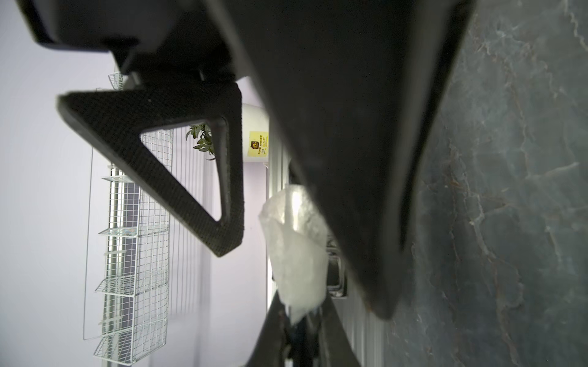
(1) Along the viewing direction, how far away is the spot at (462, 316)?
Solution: ~17.4 cm
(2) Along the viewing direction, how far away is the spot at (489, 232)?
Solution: ~15.9 cm
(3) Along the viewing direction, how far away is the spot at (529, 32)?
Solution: ~14.2 cm
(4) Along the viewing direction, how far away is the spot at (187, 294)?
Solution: ~59.3 cm
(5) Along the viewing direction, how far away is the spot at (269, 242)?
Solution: ~8.1 cm
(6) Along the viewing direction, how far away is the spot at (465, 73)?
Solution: ~17.6 cm
